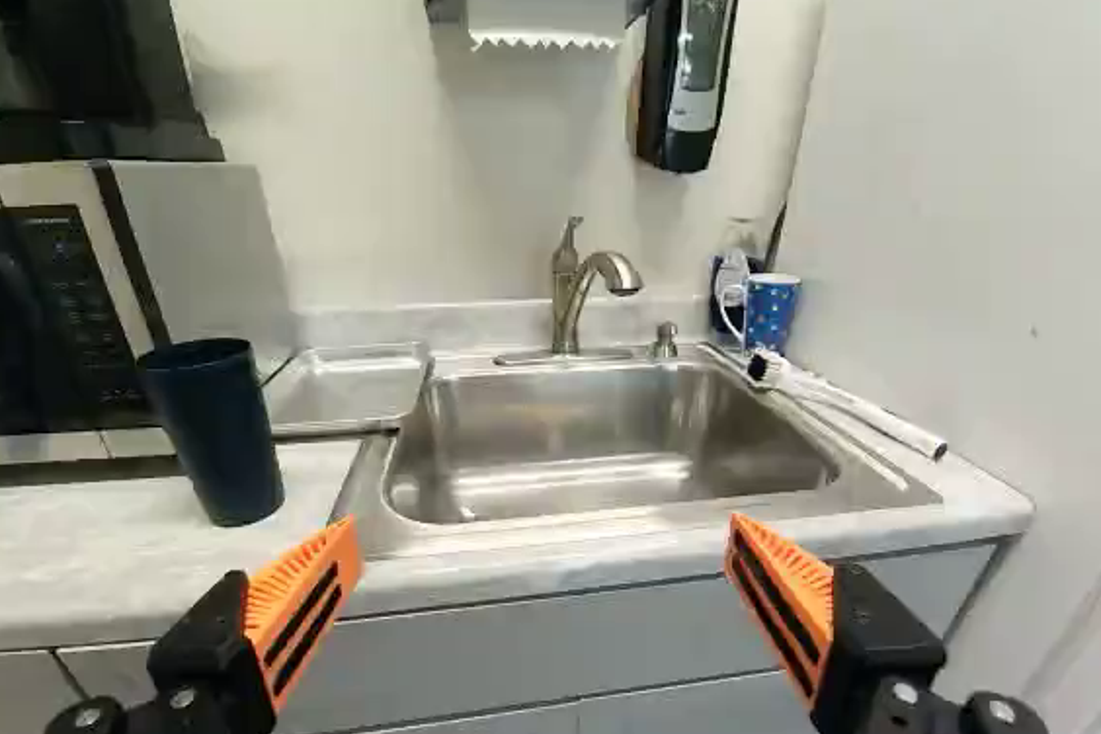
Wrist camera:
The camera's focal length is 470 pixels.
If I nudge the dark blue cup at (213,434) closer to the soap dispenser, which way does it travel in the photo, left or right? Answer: right
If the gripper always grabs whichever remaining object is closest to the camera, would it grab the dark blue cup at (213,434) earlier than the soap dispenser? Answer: yes
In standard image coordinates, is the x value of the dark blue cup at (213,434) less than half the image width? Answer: yes
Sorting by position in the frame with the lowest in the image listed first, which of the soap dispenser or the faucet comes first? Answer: the faucet
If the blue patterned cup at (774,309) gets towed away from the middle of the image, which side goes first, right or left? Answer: right
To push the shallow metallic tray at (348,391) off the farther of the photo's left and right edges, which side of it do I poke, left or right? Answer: left
